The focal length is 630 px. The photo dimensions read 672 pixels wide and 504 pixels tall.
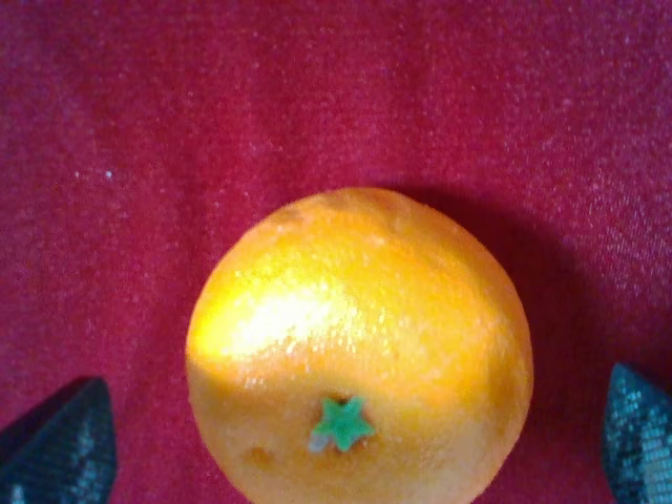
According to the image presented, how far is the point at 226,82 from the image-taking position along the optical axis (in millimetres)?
156

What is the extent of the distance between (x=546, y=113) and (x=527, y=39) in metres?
0.018

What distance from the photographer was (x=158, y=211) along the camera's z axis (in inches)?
6.64

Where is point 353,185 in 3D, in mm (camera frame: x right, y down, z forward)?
(5, -18, 161)

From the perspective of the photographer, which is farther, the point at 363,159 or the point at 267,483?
the point at 363,159

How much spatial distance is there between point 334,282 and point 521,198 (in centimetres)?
6.3

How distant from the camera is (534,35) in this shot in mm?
145

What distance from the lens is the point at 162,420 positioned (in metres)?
0.190

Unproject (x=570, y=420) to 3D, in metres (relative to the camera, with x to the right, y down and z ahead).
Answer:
(0.064, 0.045, 0.173)

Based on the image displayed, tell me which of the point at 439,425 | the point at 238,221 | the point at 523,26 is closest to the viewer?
the point at 439,425

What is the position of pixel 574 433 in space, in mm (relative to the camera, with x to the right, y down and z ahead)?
(66, 48, 174)

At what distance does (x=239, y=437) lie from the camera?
12.5 cm

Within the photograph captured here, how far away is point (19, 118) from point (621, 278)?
0.159 meters

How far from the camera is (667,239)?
0.510 feet

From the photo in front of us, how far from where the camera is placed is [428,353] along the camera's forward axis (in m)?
0.116

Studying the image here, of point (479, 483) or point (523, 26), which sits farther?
point (523, 26)

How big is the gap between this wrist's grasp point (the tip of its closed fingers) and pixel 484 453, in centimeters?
2.5

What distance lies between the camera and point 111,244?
0.570 ft

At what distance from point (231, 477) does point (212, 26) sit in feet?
0.338

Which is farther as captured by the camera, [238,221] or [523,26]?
[238,221]

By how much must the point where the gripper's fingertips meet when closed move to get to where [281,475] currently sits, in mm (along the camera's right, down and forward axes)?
(-15, 12, 4)

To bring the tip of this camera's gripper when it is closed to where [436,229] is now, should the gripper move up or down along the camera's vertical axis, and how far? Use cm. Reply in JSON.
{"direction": "up", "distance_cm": 3.6}

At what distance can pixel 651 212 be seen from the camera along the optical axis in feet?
0.505

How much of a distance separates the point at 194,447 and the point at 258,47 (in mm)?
117

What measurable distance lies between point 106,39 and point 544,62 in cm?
10.5

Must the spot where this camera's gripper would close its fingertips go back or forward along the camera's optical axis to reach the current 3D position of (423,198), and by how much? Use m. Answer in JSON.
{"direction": "forward", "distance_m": 0.040}

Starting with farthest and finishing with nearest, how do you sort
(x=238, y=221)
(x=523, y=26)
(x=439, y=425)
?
(x=238, y=221) → (x=523, y=26) → (x=439, y=425)
